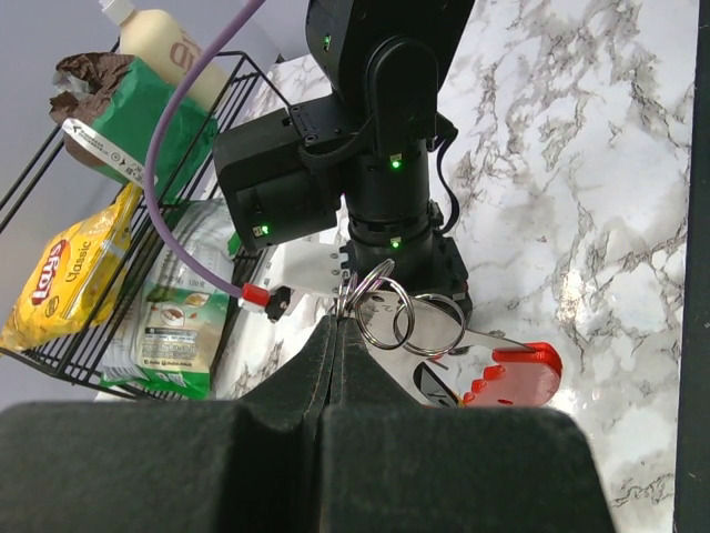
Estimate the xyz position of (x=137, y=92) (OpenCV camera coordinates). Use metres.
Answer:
(-0.228, -0.184, 0.443)

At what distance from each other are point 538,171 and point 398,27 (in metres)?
0.30

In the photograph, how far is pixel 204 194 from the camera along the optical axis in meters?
0.74

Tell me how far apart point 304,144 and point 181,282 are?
346 millimetres

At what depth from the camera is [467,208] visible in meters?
0.46

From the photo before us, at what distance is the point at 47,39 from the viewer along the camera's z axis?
0.57 m

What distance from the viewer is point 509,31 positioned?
0.56 metres

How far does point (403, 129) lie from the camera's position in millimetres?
212

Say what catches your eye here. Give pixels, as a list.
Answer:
- ring [388, 317]

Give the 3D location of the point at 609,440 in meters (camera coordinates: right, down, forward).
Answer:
(0.177, 0.118, 0.302)

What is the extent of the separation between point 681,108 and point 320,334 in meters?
0.44

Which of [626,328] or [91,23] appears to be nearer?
[626,328]

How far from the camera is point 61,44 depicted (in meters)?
0.58

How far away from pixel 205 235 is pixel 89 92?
0.625 ft

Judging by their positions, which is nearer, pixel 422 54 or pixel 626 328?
pixel 422 54

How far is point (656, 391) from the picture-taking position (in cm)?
30.2

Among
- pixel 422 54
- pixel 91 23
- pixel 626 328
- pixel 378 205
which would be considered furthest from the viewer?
pixel 91 23

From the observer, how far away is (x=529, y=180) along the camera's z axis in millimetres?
439
